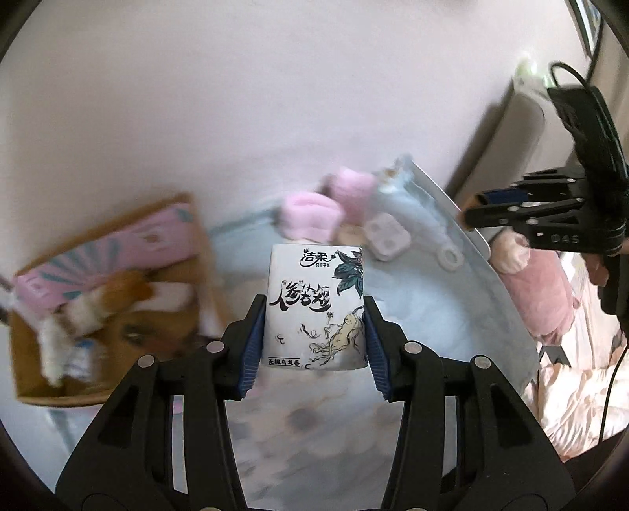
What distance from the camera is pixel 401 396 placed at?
0.068 meters

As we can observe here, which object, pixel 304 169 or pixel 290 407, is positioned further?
pixel 304 169

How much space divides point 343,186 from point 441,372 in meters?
0.283

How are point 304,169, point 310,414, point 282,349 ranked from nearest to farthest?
point 282,349, point 310,414, point 304,169

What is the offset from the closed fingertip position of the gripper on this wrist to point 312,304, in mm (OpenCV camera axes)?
(0, -13, -17)

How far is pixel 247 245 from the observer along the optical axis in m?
0.311

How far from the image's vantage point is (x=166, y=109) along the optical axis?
0.158 m

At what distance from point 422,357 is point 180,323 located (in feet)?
0.818

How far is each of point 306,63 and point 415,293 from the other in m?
0.299

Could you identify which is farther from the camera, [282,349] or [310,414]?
[310,414]

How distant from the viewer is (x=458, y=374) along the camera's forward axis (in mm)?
67

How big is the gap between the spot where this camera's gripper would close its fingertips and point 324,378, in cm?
13.7

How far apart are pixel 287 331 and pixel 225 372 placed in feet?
0.135

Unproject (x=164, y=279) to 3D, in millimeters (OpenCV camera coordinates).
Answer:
(-184, 26, 259)

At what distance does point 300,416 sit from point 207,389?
0.195 meters

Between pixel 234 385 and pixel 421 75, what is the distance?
39.0cm

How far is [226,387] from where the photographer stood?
0.067 metres

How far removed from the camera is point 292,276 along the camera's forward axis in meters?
0.119

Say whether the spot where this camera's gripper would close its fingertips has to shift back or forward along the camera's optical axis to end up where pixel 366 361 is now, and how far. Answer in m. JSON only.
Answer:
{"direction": "back", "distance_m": 0.027}

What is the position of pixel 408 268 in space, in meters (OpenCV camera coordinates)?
(0.129, 0.014, 0.310)

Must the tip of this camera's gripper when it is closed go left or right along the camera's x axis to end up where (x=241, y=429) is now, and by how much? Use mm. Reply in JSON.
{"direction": "left", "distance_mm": 73}

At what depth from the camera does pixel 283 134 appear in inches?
9.78

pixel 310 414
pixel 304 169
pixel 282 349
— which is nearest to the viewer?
pixel 282 349

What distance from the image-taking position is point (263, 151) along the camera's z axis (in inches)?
10.02

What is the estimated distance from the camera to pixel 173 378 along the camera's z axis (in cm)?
6.6

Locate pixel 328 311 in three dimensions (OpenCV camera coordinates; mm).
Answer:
(7, 25, 112)

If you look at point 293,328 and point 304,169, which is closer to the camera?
point 293,328
